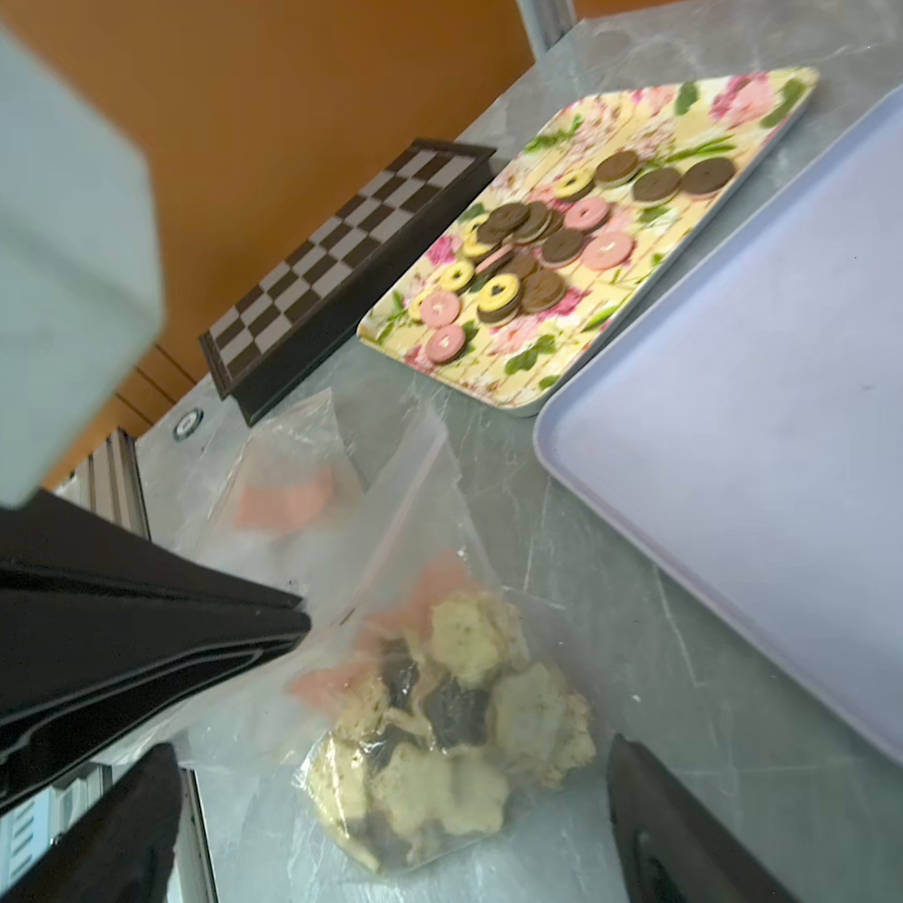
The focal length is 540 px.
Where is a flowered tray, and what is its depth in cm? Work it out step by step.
Location: (701, 120)
Endpoints: (436, 379), (711, 79)
Size in pixels = √((711 − 436)² + (379 − 79)²) = 407 px
Actual size ≈ 29.7 cm
Depth = focal length × actual size / size in pixels = 540 × 29.7 / 407 = 39.4 cm
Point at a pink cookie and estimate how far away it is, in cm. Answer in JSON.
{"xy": [611, 246], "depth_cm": 36.5}
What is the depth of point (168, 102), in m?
0.556
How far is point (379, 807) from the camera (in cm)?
20.2
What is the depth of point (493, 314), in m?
0.375
